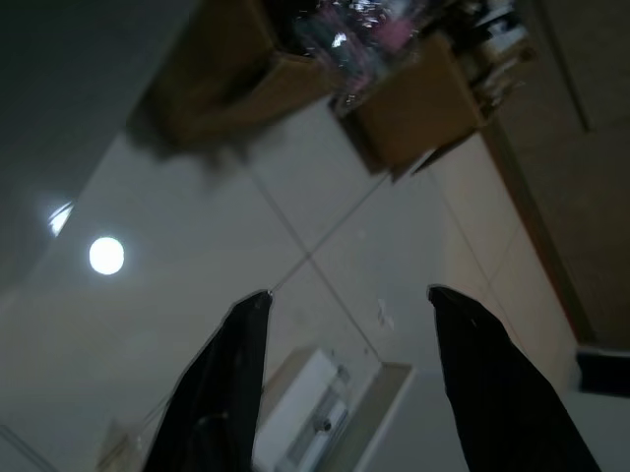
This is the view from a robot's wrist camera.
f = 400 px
depth check: point (x=275, y=167) beyond point (x=442, y=307)? yes
depth check: point (x=456, y=410) beyond point (x=307, y=279)? no
depth check: point (x=451, y=113) beyond point (x=449, y=362)? yes
